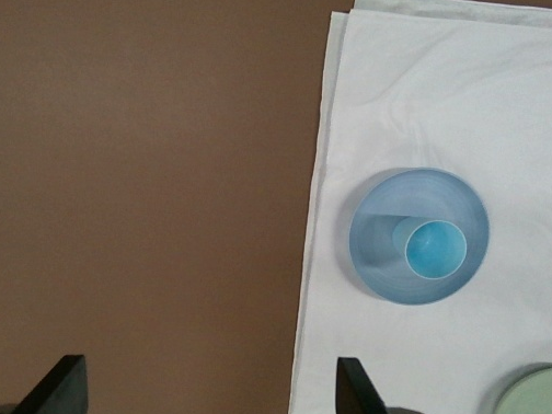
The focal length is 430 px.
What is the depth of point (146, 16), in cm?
57.2
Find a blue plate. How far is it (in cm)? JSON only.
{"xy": [423, 192], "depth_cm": 59.7}
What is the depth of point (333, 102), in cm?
58.3
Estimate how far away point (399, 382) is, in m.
0.649
